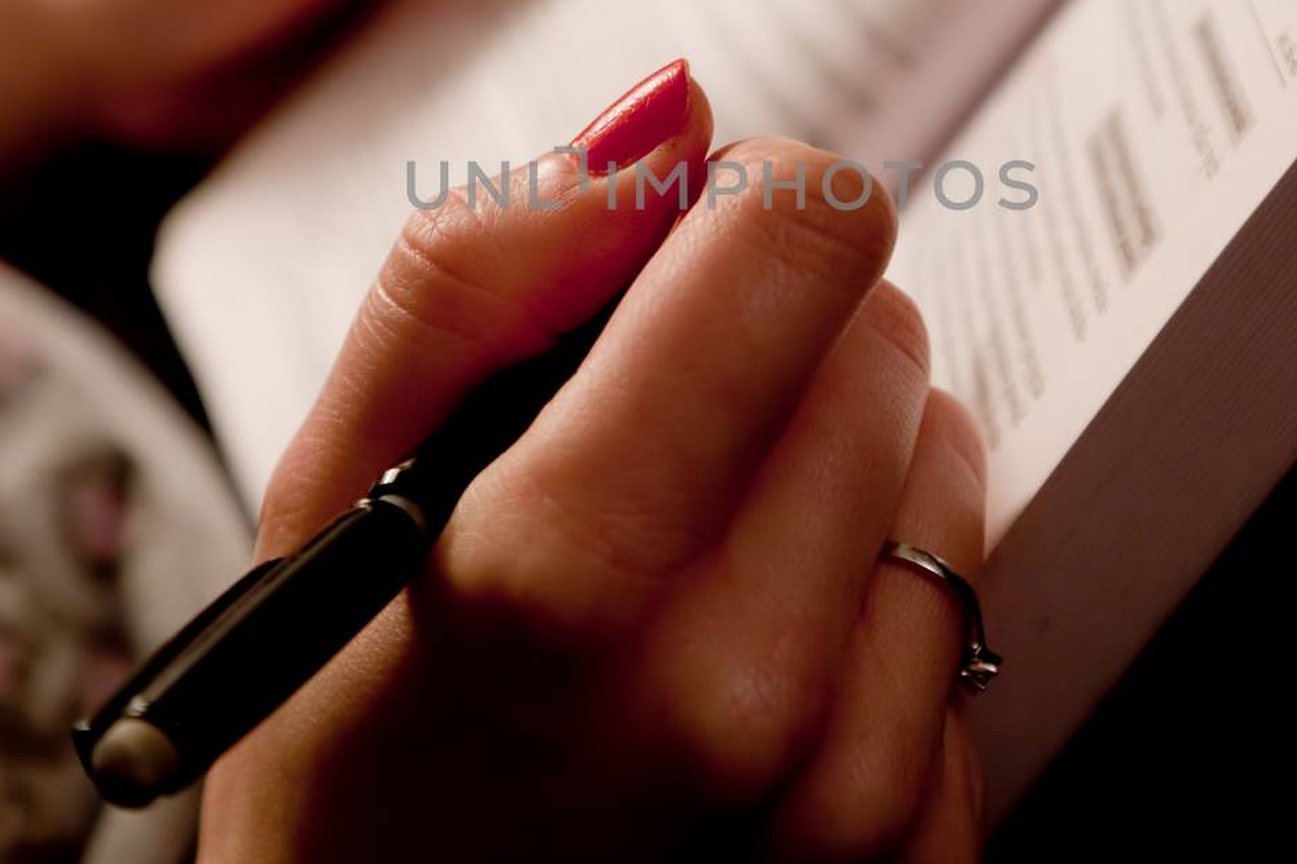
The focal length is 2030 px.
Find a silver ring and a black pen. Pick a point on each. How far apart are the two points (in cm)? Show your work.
Silver ring: at (970, 610), depth ≈ 24.3 cm
Black pen: at (307, 598), depth ≈ 21.6 cm
Difference across the image ≈ 7.4 cm
Depth difference = 24.3 - 21.6 = 2.7 cm
Straight-line distance = √(difference across the image² + depth difference²) = √(7.4² + 2.7²) = 7.9 cm
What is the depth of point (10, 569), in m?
0.326
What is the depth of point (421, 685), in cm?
22.9
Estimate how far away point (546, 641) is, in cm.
22.3
